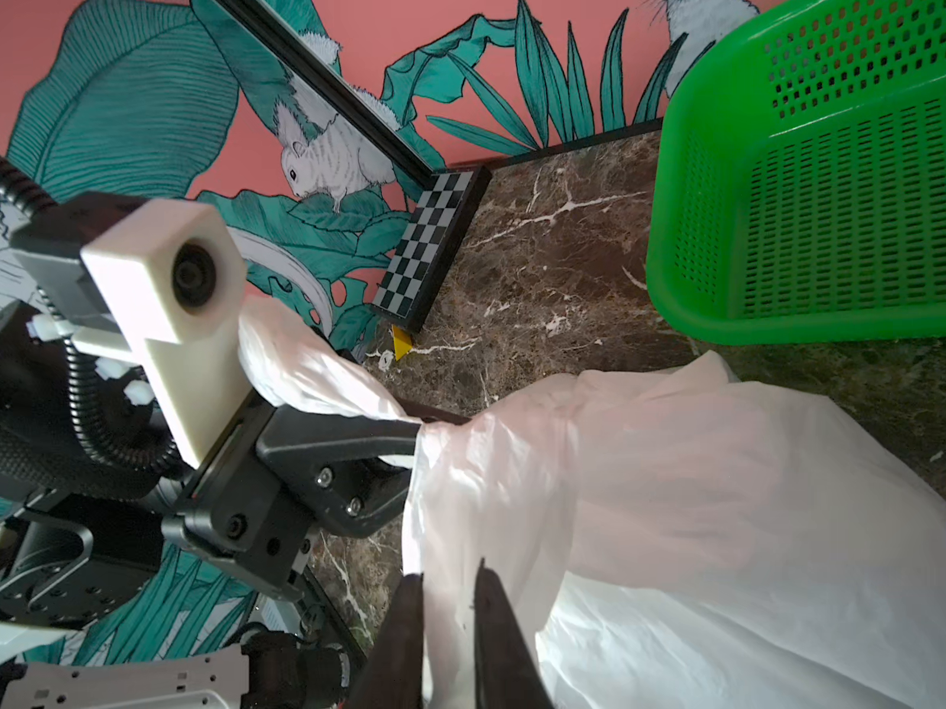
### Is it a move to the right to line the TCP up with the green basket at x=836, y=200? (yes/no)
Yes

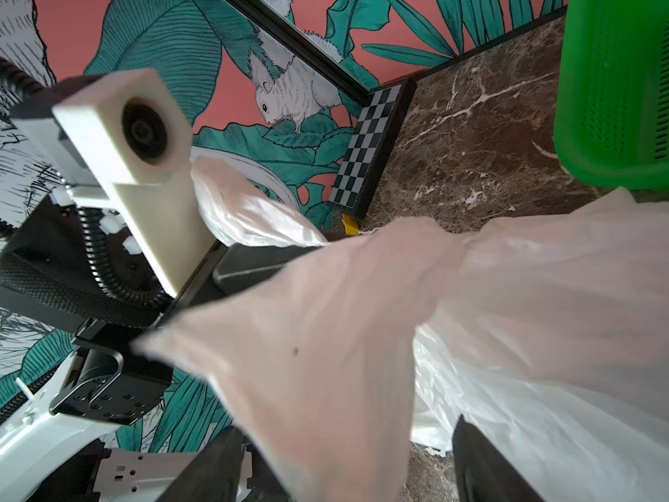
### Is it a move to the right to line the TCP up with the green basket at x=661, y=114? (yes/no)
Yes

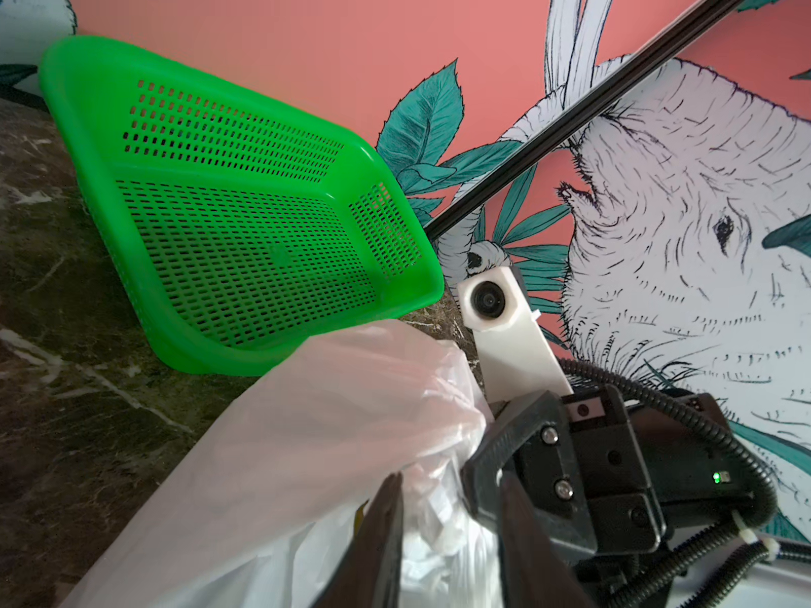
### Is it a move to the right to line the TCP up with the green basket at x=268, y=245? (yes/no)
No

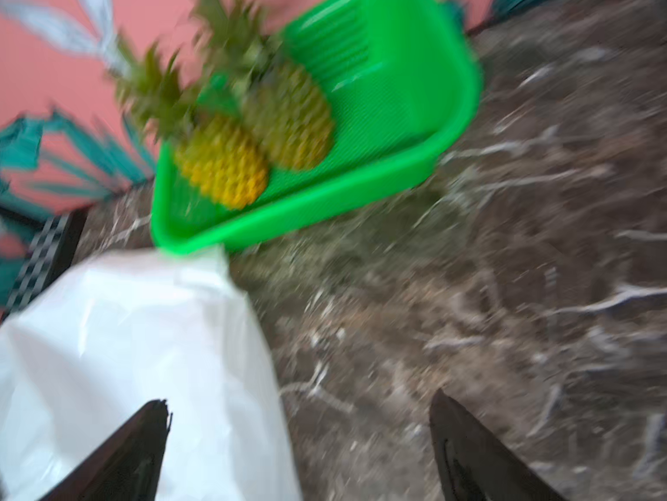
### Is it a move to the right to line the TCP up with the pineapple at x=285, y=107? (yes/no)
No

